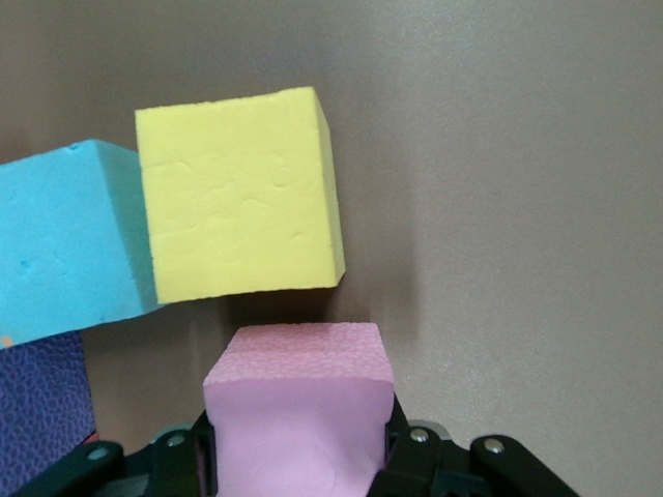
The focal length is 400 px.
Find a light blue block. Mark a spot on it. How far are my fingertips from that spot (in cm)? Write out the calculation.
Where the fingertips would meet: at (307, 396), depth ≈ 16.4 cm
Light blue block: at (75, 242), depth ≈ 13.3 cm
Ahead = object depth - fingertip depth = 13.3 - 16.4 = -3.1 cm
Right of the fingertips ≈ -7.6 cm
Down from the fingertips ≈ -6.2 cm
Straight-line distance = √(ahead² + right² + down²) = √((-3.1)² + (-7.6)² + (-6.2)²) = 10.3 cm
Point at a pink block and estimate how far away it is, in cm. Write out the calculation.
Location: (300, 393)
Edge pixels: (207, 410), (391, 410)
Apparent size = 391 - 207 = 184 px
Real size ≈ 5.5 cm
Depth = focal length × real size / apparent size = 400 × 5.5 / 184 = 12.0 cm
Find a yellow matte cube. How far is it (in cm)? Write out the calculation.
Location: (240, 185)
Edge pixels: (229, 100), (252, 290)
Apparent size = √((252 - 229)² + (290 - 100)²) = 191 px
Real size ≈ 6.1 cm
Depth = focal length × real size / apparent size = 400 × 6.1 / 191 = 12.8 cm
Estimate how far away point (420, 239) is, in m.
0.18
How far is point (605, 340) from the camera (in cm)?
17.8
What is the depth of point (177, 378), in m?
0.20
